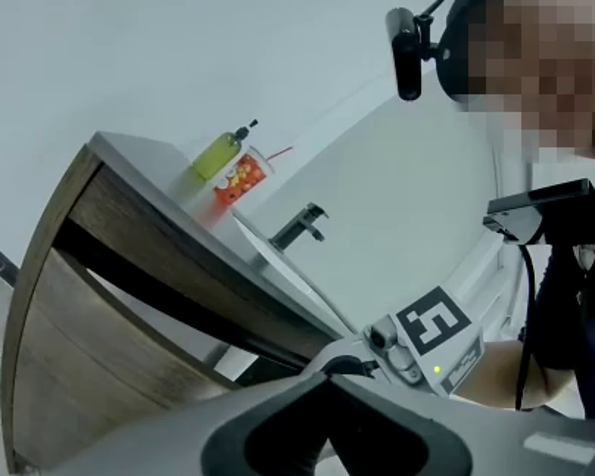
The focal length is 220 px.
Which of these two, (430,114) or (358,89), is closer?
(358,89)

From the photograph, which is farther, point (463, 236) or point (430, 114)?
point (463, 236)

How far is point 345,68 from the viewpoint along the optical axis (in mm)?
684

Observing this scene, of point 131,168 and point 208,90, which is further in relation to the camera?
point 208,90

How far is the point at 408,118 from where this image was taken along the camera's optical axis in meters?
1.005

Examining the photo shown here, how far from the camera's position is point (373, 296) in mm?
1374

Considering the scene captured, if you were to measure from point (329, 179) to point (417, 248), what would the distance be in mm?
852

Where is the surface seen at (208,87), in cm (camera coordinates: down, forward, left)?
(-43.4, 57.6, 26.1)

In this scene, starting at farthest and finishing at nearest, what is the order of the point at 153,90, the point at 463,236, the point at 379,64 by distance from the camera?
the point at 463,236
the point at 379,64
the point at 153,90

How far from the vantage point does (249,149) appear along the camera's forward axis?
53.9 centimetres

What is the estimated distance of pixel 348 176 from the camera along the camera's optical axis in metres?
0.999

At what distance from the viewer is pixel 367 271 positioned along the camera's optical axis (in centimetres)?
126.7

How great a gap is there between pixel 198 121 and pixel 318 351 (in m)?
0.668

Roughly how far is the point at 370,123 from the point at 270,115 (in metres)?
0.517

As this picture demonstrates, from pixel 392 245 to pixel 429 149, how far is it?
61.0 cm

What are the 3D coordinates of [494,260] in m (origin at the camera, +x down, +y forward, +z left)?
(0.203, 2.072, -2.358)

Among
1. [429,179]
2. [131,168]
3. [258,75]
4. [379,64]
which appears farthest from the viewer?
[429,179]

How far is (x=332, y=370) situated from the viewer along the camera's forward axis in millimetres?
205

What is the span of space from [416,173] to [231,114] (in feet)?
3.283

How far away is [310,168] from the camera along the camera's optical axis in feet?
3.038

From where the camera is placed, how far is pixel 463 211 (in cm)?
145.9

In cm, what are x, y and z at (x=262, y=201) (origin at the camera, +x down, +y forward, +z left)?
(-12.4, 74.7, 11.6)

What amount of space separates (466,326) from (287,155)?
0.705 m
